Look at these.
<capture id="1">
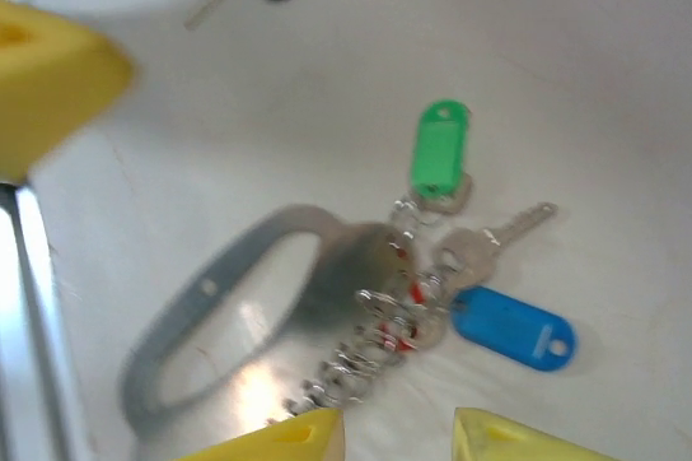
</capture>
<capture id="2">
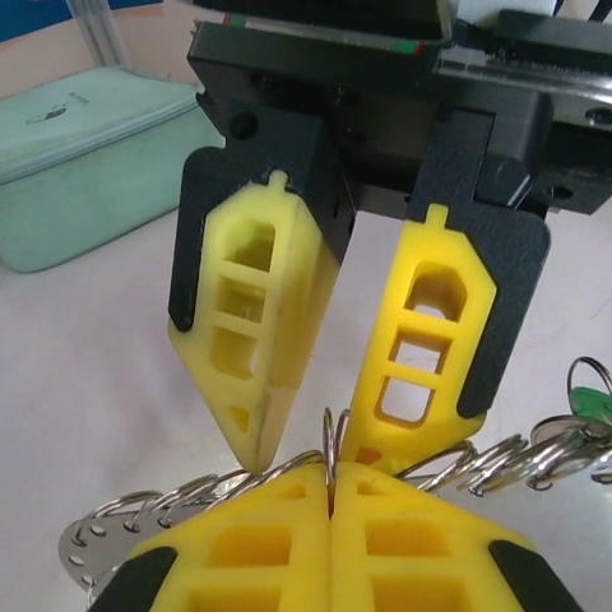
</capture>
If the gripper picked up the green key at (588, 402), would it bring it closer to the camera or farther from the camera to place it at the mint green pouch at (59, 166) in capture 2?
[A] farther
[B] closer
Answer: [A]
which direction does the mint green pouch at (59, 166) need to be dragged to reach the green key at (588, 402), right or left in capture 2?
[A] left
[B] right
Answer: [B]
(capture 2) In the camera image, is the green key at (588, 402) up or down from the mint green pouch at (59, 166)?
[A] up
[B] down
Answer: [B]
